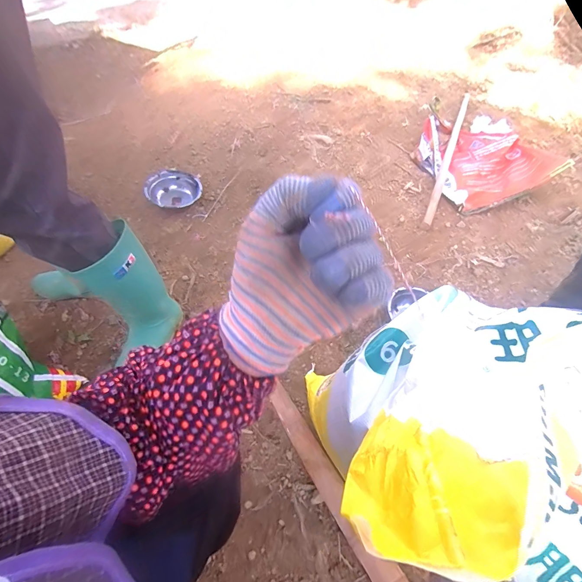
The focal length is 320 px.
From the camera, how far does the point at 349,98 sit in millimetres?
1664

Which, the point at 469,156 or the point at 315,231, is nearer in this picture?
the point at 315,231

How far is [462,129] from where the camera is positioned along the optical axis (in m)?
1.67

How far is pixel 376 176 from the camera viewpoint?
1.34m

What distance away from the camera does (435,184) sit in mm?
1351

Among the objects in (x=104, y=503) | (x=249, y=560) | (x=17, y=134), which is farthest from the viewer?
(x=249, y=560)

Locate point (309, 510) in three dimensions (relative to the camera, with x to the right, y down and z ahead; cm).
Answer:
(3.7, 46.2, 67.7)

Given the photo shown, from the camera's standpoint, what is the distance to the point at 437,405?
10.16 inches

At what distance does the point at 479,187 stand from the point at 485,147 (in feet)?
1.00

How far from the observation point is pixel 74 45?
156.5cm

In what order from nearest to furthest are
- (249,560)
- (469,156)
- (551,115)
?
(249,560), (469,156), (551,115)

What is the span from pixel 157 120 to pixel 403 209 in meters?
1.08

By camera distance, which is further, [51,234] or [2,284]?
[2,284]

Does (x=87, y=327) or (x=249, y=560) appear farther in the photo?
(x=87, y=327)

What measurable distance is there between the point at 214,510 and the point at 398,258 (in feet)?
3.20

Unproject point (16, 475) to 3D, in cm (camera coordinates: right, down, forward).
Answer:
(-13.8, 9.3, 15.8)

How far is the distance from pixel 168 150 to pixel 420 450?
1335 mm

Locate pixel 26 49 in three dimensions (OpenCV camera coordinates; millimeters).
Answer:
(-353, -323, 424)

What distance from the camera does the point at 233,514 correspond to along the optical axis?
0.41m

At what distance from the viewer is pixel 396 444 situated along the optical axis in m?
0.23

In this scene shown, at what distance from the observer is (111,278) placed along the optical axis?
0.71 m

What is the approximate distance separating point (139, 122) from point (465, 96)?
1800mm

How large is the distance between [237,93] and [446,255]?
1.24m
